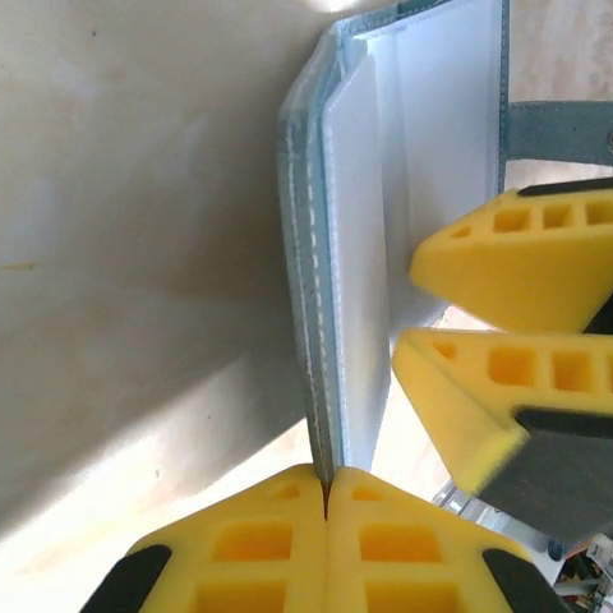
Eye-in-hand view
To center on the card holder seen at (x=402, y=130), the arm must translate right.
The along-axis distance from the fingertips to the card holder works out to 0.067 m.
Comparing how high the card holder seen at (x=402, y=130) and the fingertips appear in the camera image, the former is higher.
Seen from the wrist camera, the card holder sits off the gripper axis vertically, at 0.057 m up.
